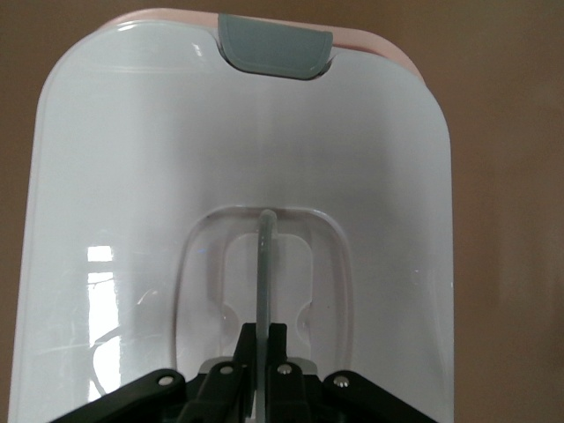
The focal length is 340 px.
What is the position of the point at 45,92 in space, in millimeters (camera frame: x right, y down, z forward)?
(-121, -62, 171)

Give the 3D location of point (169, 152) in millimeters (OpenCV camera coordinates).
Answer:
(-68, -37, 201)

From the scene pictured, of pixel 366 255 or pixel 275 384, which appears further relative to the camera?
pixel 366 255

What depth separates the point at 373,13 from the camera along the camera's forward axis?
1.298 feet

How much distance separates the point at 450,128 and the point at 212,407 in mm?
427

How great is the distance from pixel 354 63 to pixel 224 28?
0.257 ft

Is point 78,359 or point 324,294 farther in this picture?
point 324,294

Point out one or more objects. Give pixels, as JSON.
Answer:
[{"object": "clear recessed handle", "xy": [263, 256]}]

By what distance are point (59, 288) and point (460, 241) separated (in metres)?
0.412

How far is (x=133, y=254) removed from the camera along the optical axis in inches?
7.62

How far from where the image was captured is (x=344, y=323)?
0.217 metres

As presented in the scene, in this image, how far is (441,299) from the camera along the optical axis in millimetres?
214

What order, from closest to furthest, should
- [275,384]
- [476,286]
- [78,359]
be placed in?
1. [275,384]
2. [78,359]
3. [476,286]

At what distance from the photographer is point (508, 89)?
443mm

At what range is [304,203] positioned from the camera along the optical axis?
0.219 m

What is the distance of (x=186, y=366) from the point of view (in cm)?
19.5

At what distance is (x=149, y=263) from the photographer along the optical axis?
196 mm

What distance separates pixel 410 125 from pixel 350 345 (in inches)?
5.62
